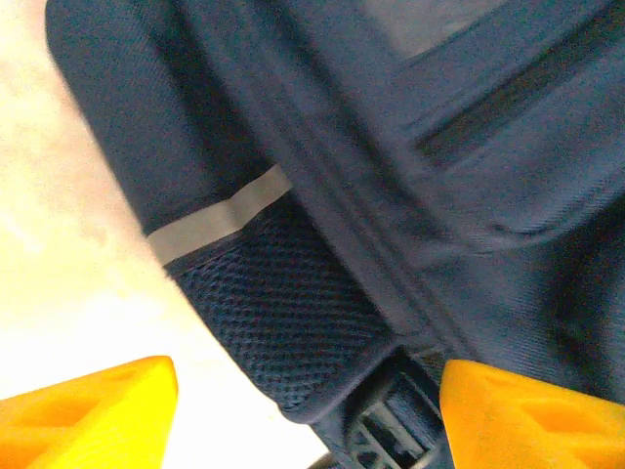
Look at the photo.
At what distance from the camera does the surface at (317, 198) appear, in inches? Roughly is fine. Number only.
5
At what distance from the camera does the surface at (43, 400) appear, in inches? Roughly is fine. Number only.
3
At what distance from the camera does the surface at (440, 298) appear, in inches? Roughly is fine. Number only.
4
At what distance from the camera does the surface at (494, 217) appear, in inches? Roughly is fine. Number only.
4
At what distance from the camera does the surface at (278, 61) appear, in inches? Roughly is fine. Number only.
4
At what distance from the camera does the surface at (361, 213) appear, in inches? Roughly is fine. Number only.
5
